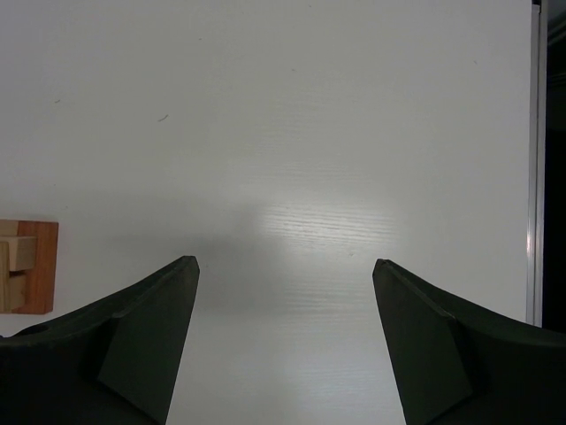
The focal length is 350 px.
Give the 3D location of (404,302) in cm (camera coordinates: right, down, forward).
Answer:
(3.6, 2.7, 11.0)

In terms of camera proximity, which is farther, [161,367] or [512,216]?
[512,216]

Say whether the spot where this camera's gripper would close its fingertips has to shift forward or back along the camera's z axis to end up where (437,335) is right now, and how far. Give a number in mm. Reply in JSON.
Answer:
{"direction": "back", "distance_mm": 63}

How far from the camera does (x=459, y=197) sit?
39.4 centimetres

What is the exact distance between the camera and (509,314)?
0.396m

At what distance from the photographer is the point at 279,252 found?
37.0cm

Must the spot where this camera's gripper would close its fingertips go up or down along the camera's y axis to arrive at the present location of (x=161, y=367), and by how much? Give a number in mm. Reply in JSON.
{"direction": "down", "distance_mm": 25}

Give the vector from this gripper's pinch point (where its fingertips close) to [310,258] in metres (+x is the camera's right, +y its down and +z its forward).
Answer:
(0.026, 0.023, 0.224)

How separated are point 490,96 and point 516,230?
0.520 feet

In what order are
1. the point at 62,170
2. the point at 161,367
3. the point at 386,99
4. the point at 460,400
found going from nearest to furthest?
the point at 460,400 < the point at 161,367 < the point at 62,170 < the point at 386,99

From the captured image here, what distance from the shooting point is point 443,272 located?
38.9 centimetres

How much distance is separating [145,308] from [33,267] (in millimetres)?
314

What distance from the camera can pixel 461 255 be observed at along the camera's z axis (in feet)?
1.285

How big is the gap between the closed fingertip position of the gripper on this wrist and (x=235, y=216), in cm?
22.5

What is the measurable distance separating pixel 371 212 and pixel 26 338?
1.141ft

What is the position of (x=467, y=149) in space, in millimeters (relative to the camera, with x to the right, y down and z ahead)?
(204, -78, 397)

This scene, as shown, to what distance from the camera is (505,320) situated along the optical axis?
3.21 inches

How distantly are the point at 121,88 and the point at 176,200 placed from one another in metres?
0.129

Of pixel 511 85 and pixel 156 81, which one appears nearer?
pixel 156 81

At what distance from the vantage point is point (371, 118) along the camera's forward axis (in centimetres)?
38.6

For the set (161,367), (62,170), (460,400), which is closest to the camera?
(460,400)

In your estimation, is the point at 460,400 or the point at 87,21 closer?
the point at 460,400

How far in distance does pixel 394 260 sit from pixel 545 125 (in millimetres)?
247

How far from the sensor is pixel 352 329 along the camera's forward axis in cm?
37.6

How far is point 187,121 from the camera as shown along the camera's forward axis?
0.364 meters

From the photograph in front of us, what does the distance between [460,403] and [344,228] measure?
1.003 feet

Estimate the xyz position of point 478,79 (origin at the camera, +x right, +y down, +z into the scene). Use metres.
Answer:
(0.219, -0.160, 0.401)
